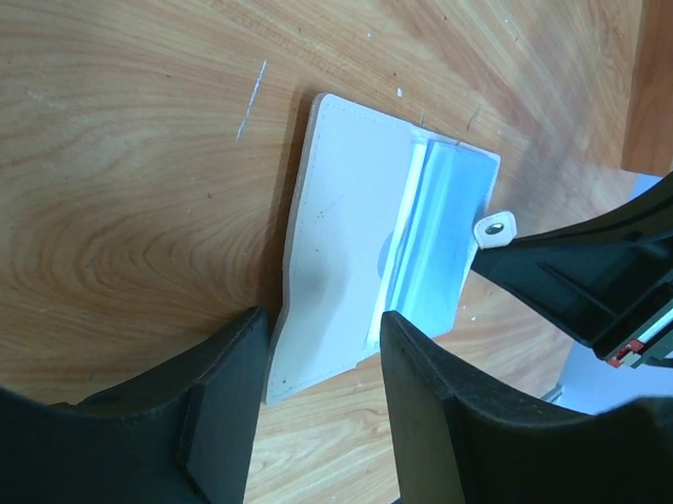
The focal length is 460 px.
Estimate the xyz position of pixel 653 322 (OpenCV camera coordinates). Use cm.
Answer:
(16.1, 3.6, 23.6)

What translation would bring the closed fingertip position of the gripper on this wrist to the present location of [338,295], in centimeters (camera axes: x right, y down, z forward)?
(0.8, -0.4, 2.2)

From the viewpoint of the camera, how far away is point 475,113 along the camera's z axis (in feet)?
0.741

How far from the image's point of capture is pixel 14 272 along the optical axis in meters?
0.091

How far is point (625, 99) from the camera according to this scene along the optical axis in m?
0.458

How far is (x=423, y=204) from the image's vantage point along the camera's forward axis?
7.91 inches

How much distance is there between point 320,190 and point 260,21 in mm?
52

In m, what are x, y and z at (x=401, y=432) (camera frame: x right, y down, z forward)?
(0.015, 0.043, 0.109)

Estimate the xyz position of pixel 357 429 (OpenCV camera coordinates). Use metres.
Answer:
(0.010, 0.093, 0.237)

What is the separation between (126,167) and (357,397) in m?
0.164

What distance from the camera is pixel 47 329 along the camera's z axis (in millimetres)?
100

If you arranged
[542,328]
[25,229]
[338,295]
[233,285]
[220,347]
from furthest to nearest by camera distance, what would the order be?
[542,328]
[338,295]
[233,285]
[220,347]
[25,229]

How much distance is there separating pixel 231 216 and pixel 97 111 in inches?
1.82

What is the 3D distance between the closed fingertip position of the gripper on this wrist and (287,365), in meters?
0.025

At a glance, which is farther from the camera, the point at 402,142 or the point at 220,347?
the point at 402,142

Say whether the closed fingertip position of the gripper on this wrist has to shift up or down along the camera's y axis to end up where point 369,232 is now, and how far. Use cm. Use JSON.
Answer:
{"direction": "up", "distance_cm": 2.7}

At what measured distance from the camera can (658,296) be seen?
0.771 ft

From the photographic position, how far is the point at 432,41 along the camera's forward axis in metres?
0.179

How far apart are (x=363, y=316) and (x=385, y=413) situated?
95 millimetres

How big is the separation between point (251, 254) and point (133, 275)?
39 millimetres

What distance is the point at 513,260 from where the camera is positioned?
0.262m

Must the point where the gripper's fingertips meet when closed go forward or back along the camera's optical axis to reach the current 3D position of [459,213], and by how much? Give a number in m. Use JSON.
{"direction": "forward", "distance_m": 0.081}

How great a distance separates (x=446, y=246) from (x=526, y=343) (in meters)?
0.292

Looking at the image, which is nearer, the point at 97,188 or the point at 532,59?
the point at 97,188

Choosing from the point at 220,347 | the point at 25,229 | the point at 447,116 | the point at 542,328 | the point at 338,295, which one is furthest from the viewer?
the point at 542,328

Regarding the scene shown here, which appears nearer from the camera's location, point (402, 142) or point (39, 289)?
point (39, 289)

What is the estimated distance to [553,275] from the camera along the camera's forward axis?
0.257 meters
